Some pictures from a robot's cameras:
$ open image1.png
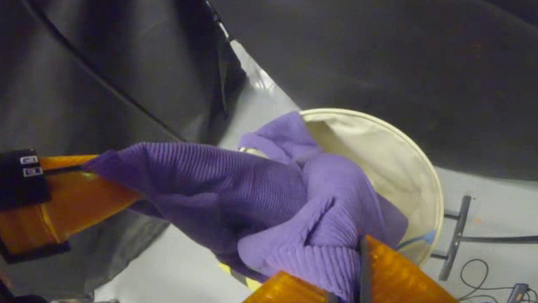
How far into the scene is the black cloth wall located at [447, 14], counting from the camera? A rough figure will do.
~27 cm.
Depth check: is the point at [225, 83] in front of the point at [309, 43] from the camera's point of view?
No.
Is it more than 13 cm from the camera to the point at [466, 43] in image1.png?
Yes.
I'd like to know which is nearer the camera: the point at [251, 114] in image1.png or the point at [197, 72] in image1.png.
The point at [197, 72] in image1.png.
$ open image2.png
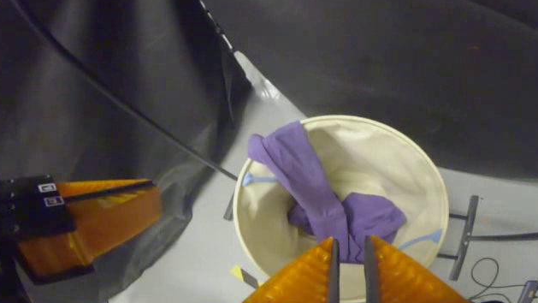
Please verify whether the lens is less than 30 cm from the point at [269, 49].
No.
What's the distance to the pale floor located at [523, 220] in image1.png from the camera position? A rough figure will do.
~58 cm.
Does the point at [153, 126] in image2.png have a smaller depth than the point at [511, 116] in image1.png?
No.
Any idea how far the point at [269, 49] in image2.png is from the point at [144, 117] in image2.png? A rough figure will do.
~32 cm.
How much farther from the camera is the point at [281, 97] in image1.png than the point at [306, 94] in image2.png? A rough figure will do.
13 cm.
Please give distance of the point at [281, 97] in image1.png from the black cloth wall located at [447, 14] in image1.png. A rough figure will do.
~51 cm.
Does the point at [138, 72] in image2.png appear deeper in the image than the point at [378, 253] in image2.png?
Yes.
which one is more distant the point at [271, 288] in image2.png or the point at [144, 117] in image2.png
The point at [144, 117] in image2.png.
